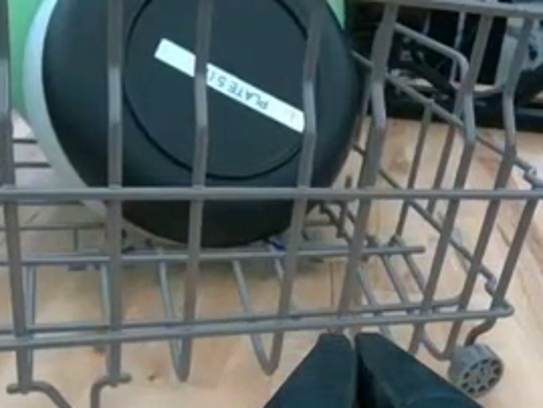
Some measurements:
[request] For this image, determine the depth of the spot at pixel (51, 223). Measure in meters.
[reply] around 0.431 m
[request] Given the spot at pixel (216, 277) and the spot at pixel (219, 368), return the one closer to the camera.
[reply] the spot at pixel (219, 368)
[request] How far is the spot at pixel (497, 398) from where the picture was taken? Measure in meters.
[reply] around 0.303 m
